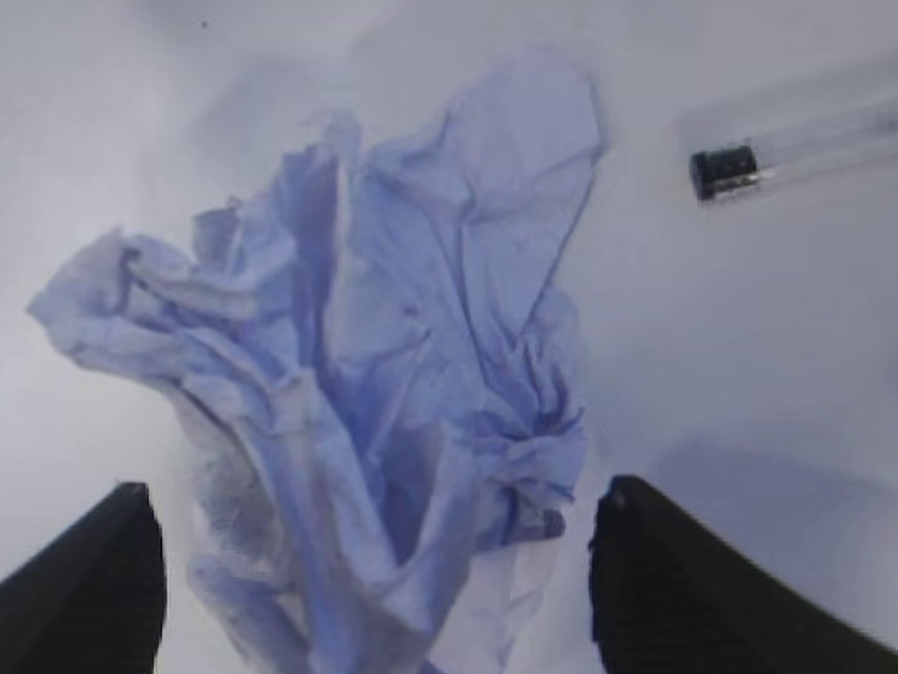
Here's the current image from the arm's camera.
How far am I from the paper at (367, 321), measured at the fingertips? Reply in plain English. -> Distance from the fingertips to the paper: 2.9cm.
